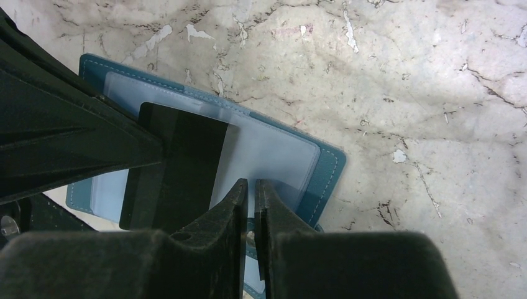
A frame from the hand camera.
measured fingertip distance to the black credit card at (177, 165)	0.05 metres
